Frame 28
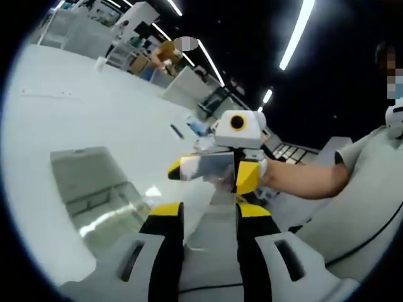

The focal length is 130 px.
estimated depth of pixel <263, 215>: 8 centimetres
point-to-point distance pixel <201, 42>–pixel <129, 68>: 276 centimetres
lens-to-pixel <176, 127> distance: 83 centimetres
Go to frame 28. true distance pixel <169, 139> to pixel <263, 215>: 61 centimetres
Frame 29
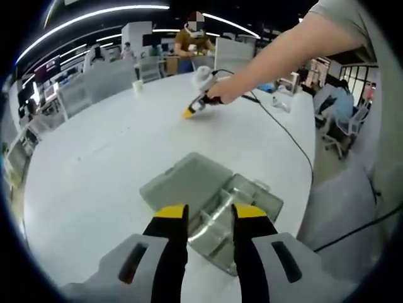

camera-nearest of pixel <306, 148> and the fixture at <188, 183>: the fixture at <188, 183>
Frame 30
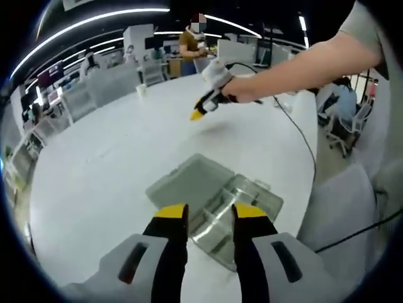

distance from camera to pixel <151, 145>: 40 centimetres
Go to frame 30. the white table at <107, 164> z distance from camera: 33 centimetres
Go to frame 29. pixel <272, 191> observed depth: 28 centimetres
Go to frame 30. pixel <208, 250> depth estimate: 19 centimetres
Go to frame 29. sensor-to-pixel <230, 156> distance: 36 centimetres
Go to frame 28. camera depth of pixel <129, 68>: 315 centimetres
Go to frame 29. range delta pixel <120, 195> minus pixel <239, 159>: -11 centimetres
